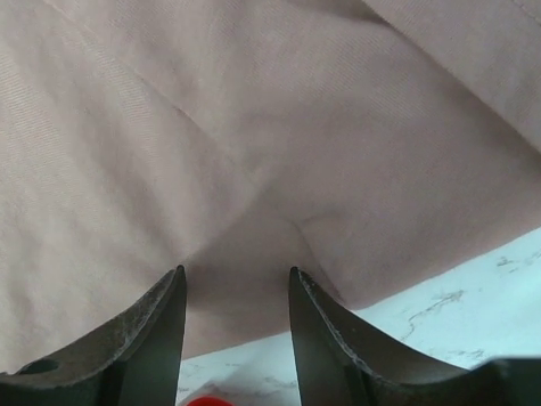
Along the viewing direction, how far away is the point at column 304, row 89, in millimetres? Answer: 124 millimetres
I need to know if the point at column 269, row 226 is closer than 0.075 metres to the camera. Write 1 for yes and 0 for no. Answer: 0
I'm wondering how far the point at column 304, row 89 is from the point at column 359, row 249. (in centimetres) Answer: 5.5 centimetres
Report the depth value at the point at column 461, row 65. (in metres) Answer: 0.123 metres
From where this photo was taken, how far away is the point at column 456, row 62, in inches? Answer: 4.8 inches
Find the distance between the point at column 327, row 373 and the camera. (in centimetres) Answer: 8.5 centimetres
